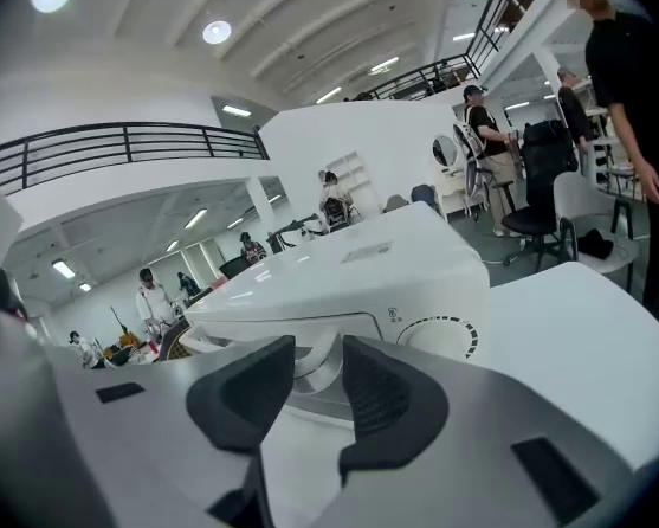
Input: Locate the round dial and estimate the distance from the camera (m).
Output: [444, 333], 0.11 m
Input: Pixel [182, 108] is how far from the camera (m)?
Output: 1.90 m
